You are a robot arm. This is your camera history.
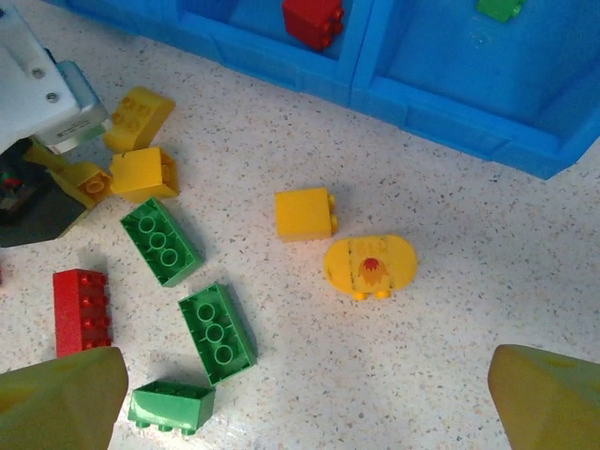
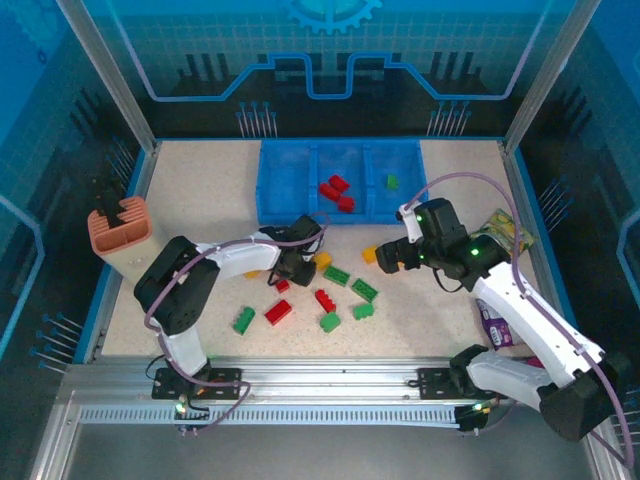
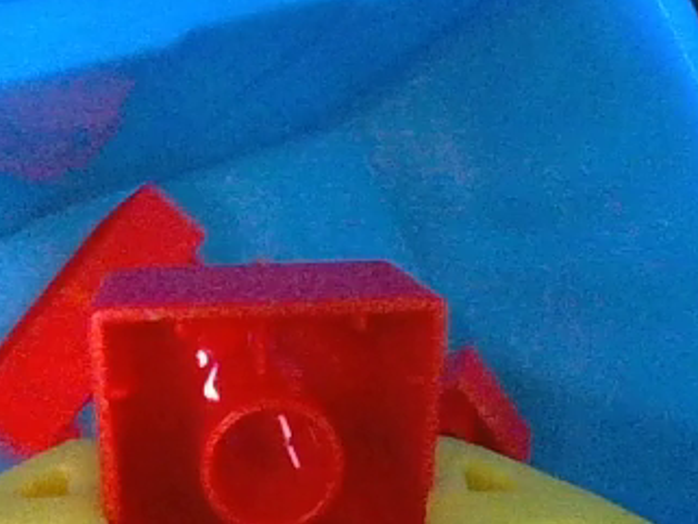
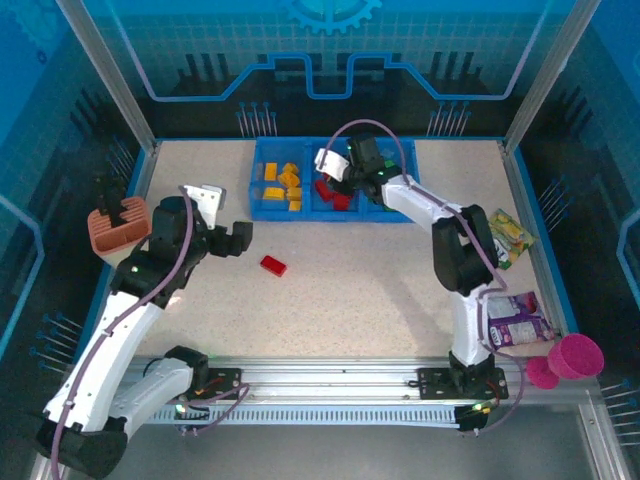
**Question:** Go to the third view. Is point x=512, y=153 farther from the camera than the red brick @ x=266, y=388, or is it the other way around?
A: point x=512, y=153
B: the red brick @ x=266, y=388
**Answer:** A

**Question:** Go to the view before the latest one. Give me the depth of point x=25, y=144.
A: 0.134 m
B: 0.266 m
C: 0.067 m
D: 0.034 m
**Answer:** A

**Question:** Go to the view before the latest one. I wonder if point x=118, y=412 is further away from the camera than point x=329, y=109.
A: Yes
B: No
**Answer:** B

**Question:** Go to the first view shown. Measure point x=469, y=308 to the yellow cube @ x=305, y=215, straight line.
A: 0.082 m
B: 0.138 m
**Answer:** B

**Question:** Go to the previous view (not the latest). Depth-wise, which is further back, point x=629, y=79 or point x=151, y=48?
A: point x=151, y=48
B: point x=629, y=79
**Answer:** B

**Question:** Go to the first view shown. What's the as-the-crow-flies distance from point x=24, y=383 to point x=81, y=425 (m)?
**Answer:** 0.015 m

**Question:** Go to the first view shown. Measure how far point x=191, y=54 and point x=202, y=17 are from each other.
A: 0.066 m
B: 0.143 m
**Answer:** A

